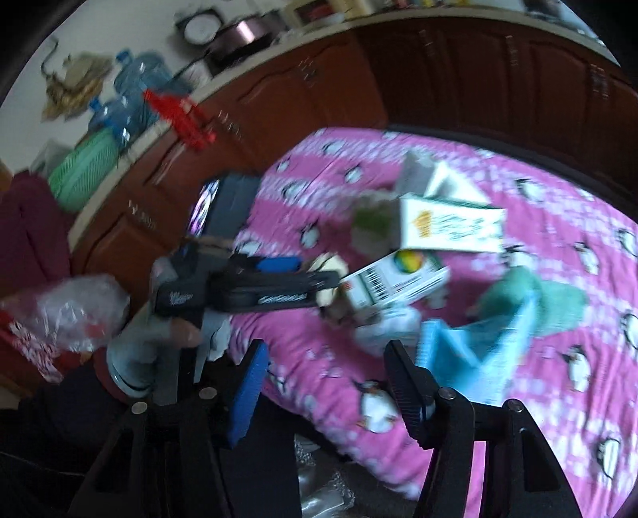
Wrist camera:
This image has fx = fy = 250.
distance to the spot at [357, 222] minus distance to the spot at [222, 309]: 12.0 centimetres
camera-to-spot at [256, 150] distance: 78.9 centimetres
the spot at [335, 296] or the spot at [382, 167] in front: The spot at [335, 296]
the spot at [456, 441] z distance from camera: 5.0 centimetres
